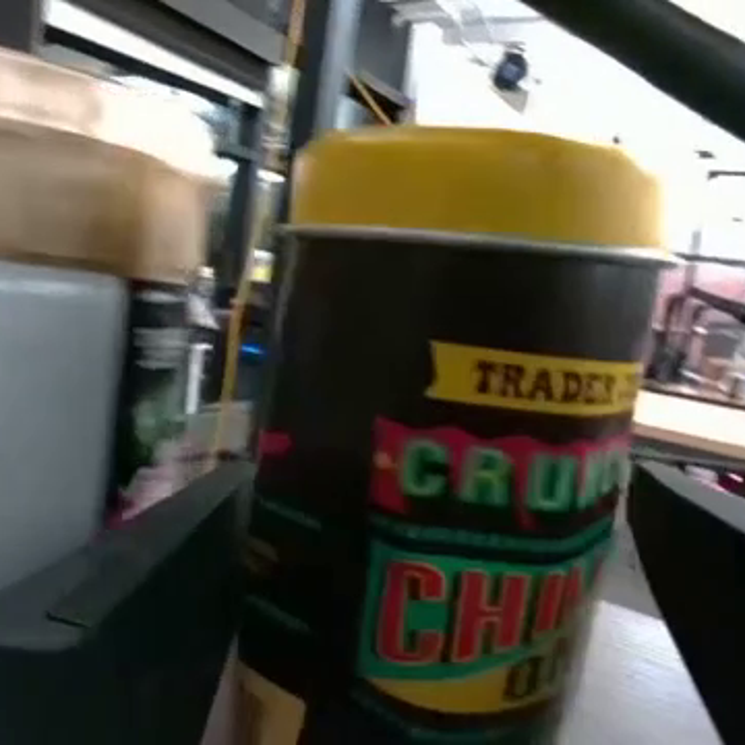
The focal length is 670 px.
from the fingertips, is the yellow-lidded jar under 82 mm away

Yes.

